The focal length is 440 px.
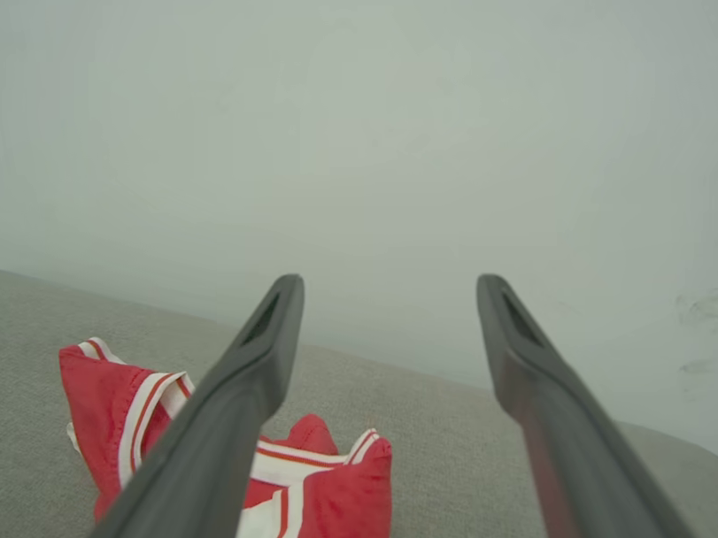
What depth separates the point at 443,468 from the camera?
1.135 ft

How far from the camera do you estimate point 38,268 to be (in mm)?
809

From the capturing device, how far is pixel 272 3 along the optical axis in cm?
59.9

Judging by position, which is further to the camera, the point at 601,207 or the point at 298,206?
the point at 298,206

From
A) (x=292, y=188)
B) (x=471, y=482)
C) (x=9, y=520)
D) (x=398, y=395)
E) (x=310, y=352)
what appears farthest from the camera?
(x=292, y=188)

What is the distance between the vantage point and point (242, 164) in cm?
66.7

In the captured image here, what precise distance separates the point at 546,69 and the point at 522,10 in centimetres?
8.1

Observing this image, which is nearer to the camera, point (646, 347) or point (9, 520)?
point (9, 520)

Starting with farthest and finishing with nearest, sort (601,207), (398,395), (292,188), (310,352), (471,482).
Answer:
(292,188)
(601,207)
(310,352)
(398,395)
(471,482)

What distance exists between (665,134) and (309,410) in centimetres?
55.0

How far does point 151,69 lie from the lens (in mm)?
663

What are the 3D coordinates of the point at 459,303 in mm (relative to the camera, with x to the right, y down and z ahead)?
(152, 51, 643)

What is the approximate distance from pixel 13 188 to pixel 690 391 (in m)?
1.162

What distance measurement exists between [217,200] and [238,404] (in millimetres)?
659

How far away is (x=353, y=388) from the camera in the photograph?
439 mm

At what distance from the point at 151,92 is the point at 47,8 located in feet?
0.728

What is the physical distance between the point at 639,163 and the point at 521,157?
0.504 feet

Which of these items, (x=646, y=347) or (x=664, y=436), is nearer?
(x=664, y=436)

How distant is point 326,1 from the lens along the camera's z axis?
58.1 cm

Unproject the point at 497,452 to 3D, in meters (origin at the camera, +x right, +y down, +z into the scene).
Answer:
(0.124, 0.164, 0.377)

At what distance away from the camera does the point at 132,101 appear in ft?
2.239

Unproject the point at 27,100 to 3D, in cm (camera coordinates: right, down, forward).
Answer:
(-55.3, -28.2, 72.5)

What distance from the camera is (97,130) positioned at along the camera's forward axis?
0.709 meters
